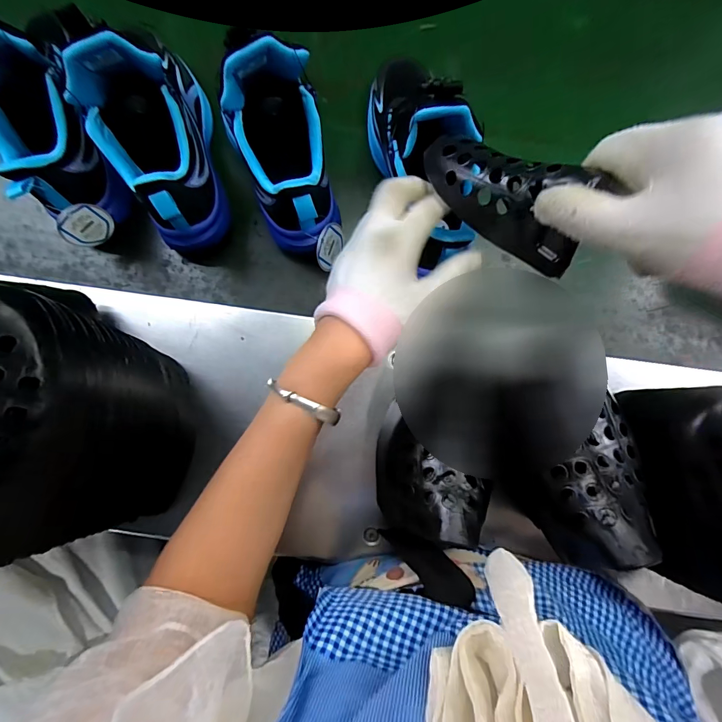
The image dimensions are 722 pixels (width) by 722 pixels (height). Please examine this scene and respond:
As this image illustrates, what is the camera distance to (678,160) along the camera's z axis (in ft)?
0.591

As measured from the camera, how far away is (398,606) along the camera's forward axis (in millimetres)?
245

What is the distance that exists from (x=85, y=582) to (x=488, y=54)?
799 millimetres

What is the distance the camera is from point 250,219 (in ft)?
1.452

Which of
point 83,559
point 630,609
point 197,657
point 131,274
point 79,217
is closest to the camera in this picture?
point 197,657

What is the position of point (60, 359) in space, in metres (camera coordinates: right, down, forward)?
(-0.174, -0.001, 0.229)

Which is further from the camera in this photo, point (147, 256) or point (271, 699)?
point (147, 256)

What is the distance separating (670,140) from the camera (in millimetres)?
184

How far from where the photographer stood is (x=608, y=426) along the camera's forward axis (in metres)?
0.281

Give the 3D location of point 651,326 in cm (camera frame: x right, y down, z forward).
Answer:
(31.4, -3.7, 42.7)

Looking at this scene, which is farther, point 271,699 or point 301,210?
point 301,210

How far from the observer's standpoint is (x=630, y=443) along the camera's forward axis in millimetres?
284

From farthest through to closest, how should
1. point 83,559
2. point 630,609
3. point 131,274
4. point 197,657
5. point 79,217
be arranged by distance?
point 83,559
point 131,274
point 79,217
point 630,609
point 197,657

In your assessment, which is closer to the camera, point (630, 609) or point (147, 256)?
point (630, 609)

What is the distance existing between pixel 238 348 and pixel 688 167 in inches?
14.28

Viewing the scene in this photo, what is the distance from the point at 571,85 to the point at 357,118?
25.5 cm

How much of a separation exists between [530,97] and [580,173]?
0.333m

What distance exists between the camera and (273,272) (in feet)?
1.435

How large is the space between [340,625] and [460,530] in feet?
0.328

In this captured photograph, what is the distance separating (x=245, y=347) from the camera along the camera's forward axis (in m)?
0.407

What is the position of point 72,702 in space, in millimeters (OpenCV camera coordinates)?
(-131, 156, 180)

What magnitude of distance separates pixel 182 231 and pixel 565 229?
335 millimetres

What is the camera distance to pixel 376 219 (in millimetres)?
274
